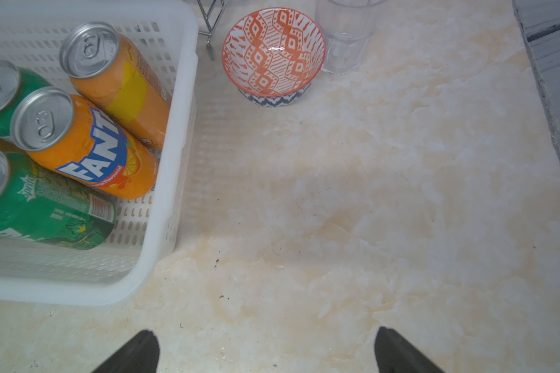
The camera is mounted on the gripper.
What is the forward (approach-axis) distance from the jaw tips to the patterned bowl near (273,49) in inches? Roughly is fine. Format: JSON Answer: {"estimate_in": 11}
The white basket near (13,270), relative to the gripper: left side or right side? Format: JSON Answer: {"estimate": "left"}
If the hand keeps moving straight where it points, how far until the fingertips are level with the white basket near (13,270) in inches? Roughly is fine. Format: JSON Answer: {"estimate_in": 3}
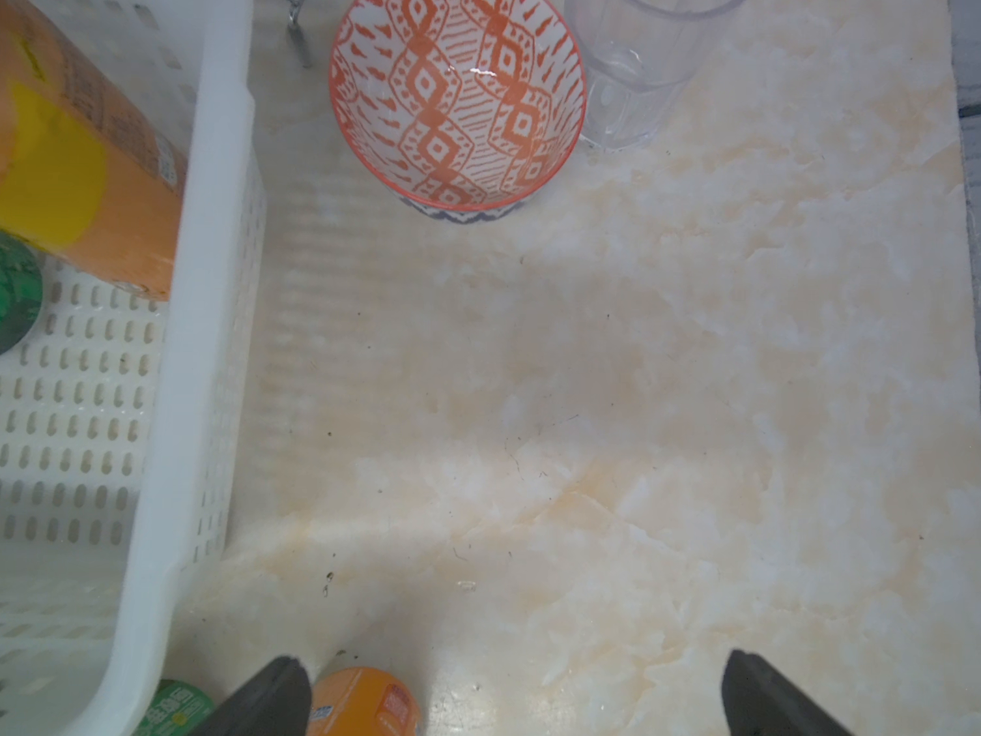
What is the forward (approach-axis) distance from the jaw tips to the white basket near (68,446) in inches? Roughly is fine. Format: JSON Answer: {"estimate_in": 5}
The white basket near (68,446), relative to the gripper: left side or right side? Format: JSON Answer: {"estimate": "left"}
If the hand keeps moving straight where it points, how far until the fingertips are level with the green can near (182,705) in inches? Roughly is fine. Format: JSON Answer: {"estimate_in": 2}
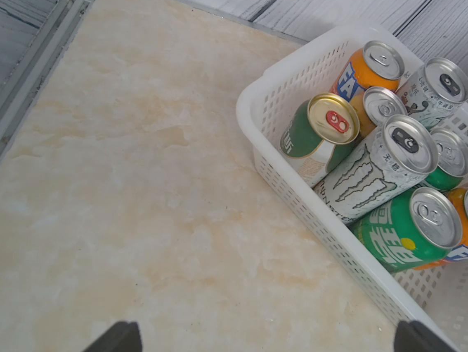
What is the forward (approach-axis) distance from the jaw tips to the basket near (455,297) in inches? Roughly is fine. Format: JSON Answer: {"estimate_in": 6}
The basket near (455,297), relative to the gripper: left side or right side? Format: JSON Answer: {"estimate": "right"}
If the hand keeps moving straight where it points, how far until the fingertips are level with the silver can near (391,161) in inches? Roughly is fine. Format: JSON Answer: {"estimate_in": 6}
